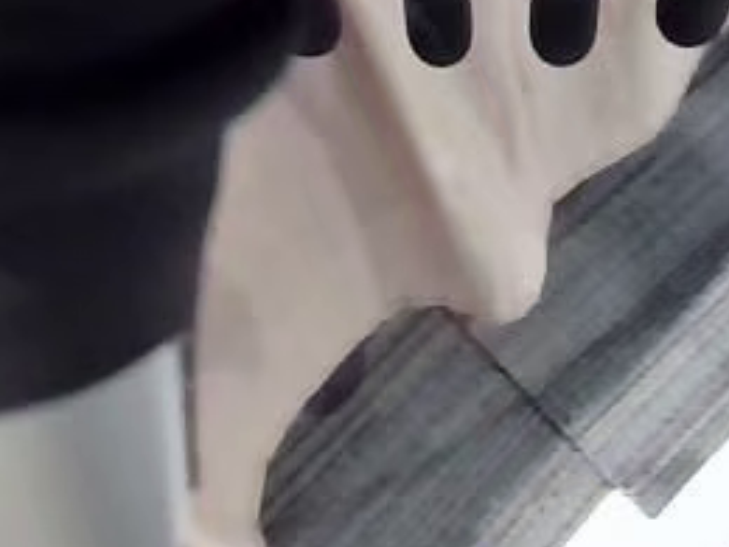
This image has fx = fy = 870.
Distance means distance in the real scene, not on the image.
spatial distance the spot at pixel column 35, row 332 to the spot at pixel column 665, row 228 - 654 mm
closer to viewer the spot at pixel column 665, row 228 vs the spot at pixel column 357, row 293 - The spot at pixel column 357, row 293
the spot at pixel column 113, row 368 camera range - 72 mm
